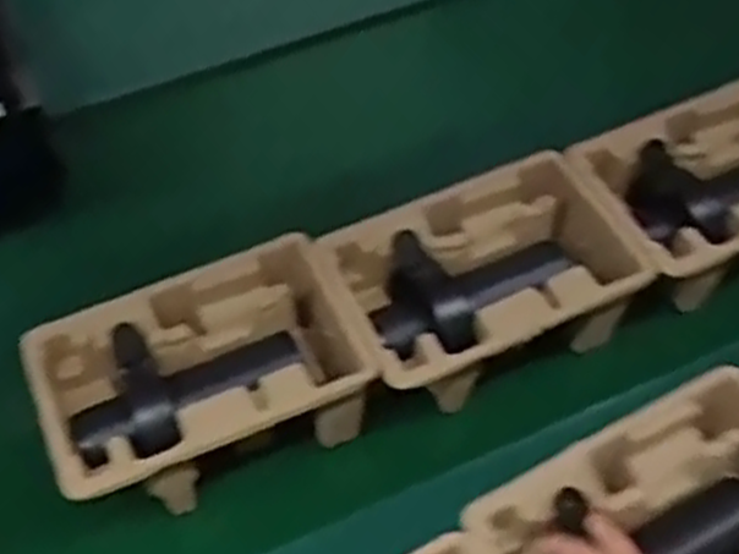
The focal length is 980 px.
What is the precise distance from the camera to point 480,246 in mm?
793

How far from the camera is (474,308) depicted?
2.378 feet

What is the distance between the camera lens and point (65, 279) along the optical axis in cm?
90.5

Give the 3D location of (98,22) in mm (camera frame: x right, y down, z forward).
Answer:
(-319, -299, 1142)

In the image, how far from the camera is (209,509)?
78.5cm

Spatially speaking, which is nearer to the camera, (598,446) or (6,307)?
(598,446)

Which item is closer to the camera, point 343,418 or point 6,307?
point 343,418

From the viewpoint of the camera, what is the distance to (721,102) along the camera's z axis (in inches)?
32.56

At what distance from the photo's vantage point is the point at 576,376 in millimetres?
822

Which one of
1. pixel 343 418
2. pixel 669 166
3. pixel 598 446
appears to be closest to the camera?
pixel 598 446

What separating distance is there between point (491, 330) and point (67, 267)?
0.420 metres

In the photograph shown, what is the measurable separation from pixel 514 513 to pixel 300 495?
0.221 m

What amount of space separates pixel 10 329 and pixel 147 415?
280mm

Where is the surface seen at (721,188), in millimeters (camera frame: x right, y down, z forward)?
(285, -71, 799)

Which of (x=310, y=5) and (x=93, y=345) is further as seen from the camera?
(x=310, y=5)

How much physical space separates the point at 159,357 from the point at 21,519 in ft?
0.911

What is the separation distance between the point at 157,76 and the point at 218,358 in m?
0.561

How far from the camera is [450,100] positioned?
1396 mm

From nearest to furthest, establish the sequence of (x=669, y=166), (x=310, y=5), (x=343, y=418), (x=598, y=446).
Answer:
(x=598, y=446) → (x=343, y=418) → (x=669, y=166) → (x=310, y=5)

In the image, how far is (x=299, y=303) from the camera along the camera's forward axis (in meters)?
0.759

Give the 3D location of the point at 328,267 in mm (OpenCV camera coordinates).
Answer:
(-31, -7, 730)

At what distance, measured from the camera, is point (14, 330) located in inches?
34.69

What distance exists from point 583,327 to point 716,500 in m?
0.172
